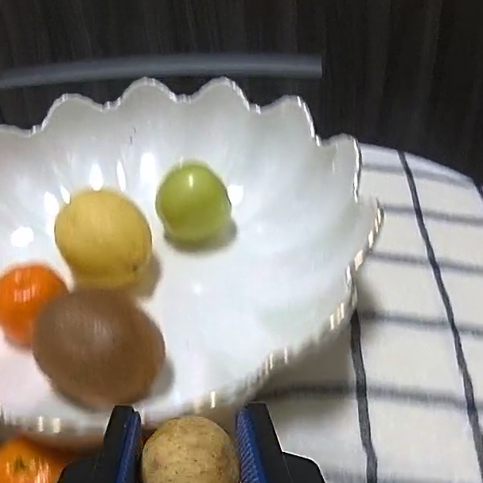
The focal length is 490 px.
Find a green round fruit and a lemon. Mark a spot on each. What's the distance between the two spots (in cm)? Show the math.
Green round fruit: at (195, 207), depth ≈ 29.3 cm
Lemon: at (102, 228), depth ≈ 26.7 cm
Gap in the image plane ≈ 5.4 cm
Depth gap = 29.3 - 26.7 = 2.6 cm
Straight-line distance = √(gap in the image plane² + depth gap²) = √(5.4² + 2.6²) = 6.0 cm
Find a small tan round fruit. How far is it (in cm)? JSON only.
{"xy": [190, 473], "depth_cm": 10.2}
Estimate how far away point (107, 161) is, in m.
0.374
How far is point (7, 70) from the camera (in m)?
0.802
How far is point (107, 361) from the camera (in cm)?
21.5
